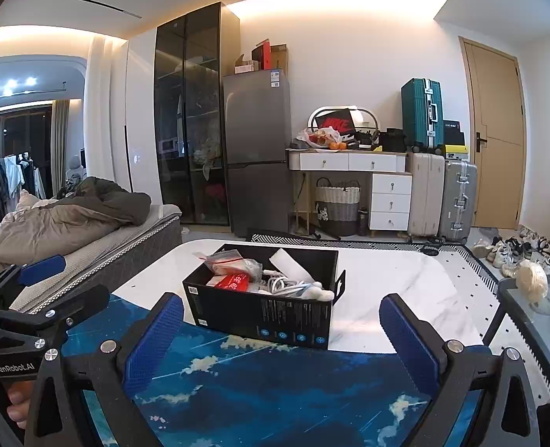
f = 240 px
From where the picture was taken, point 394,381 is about 16.2 cm away.
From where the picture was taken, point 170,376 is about 17.9 cm away.
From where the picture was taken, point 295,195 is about 204.7 cm away.
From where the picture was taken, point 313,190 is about 200.4 cm away.
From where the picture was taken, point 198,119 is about 185.9 cm away.
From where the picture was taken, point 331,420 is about 13.7 cm away.
